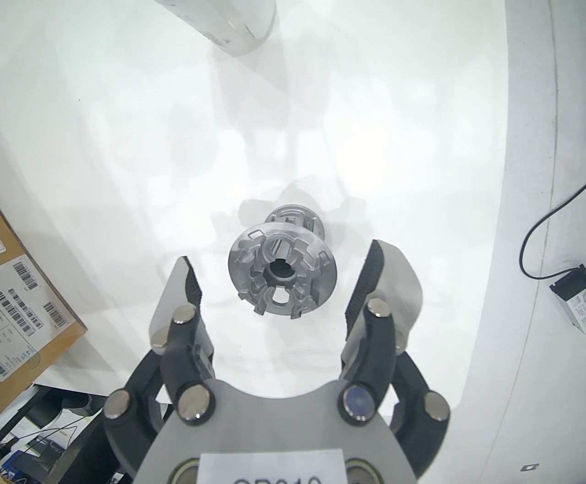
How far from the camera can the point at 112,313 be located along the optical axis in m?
0.251

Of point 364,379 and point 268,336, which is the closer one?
point 364,379

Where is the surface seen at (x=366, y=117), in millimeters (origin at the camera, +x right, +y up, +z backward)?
(45, 71, -122)

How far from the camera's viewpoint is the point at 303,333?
20.8cm

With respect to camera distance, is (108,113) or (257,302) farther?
(108,113)

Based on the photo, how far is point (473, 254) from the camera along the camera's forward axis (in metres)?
0.148

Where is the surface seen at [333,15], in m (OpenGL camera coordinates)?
(0.024, 0.115, -0.103)

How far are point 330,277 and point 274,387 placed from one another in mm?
211

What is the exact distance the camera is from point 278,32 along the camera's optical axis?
0.360ft

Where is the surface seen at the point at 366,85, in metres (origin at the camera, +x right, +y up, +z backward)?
(0.044, 0.085, -0.115)

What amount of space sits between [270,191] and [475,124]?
12.6 cm

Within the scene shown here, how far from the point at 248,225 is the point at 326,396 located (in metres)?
0.126

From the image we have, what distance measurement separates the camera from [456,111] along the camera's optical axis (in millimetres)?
113

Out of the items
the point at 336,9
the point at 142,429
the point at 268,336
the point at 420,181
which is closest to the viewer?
the point at 142,429

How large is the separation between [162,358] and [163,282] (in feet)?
0.525

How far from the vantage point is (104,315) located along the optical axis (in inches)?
10.13

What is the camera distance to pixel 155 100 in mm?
136

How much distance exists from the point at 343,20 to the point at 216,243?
0.162m

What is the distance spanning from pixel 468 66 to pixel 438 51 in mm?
17

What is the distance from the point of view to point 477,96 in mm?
108

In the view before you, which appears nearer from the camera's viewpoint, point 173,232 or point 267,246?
point 267,246

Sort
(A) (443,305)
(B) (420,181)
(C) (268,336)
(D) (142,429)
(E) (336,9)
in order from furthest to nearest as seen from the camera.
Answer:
(C) (268,336) > (A) (443,305) > (B) (420,181) > (E) (336,9) > (D) (142,429)

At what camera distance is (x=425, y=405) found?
0.218 feet
